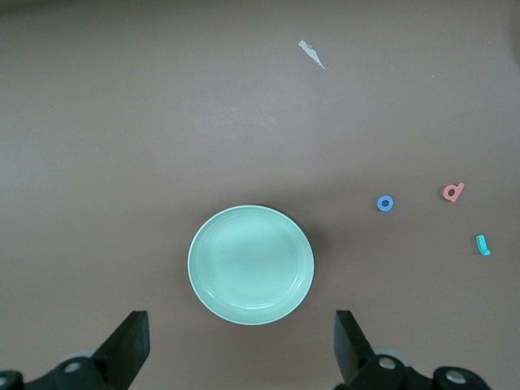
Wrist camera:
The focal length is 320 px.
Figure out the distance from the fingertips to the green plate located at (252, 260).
~0.350 meters

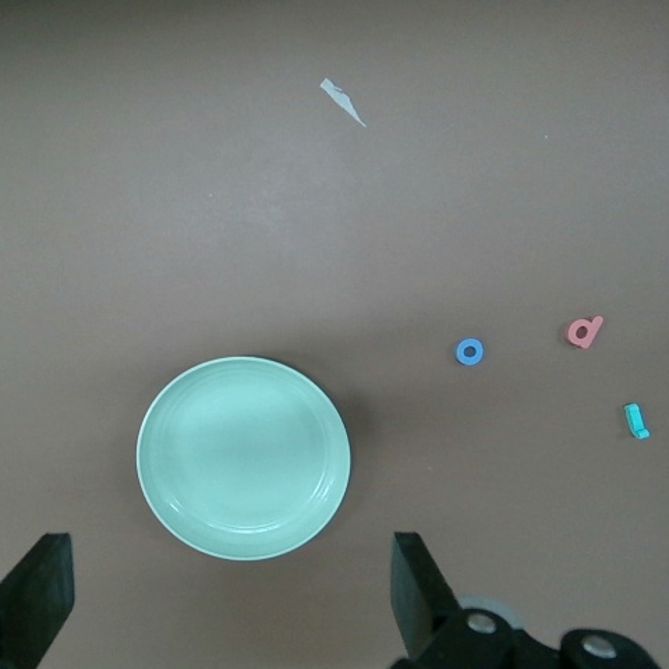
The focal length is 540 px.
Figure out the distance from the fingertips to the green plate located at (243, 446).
~0.356 meters

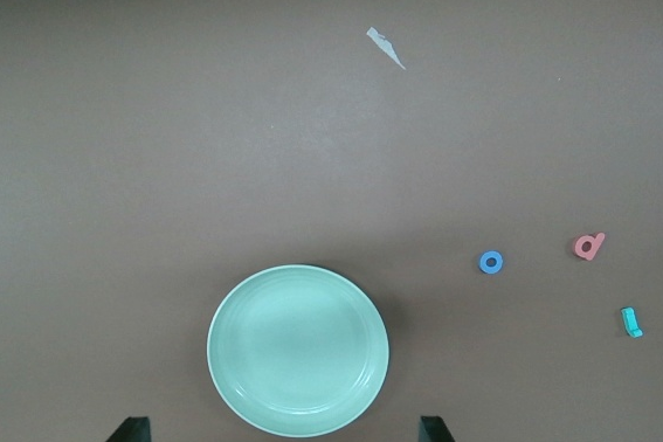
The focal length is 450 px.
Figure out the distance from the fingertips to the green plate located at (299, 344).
~0.350 meters

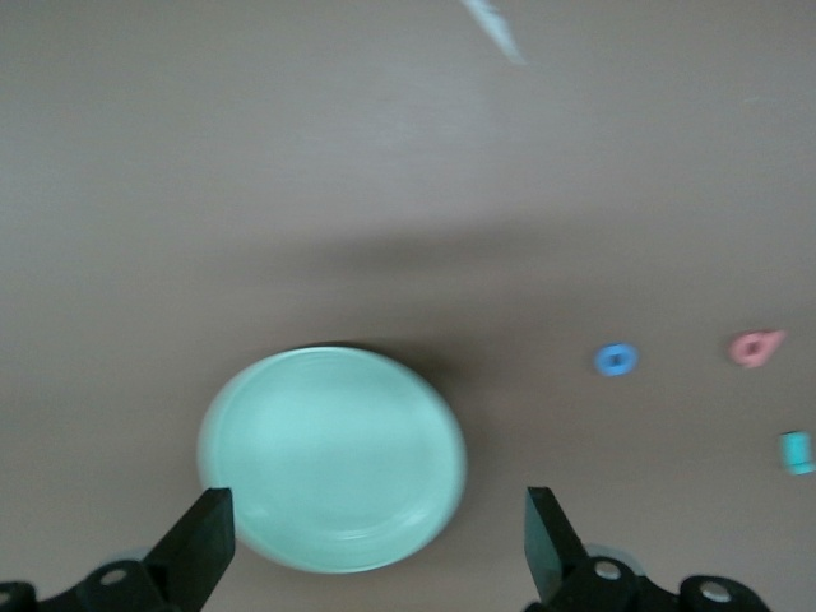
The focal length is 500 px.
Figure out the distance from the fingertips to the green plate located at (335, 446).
~0.247 meters

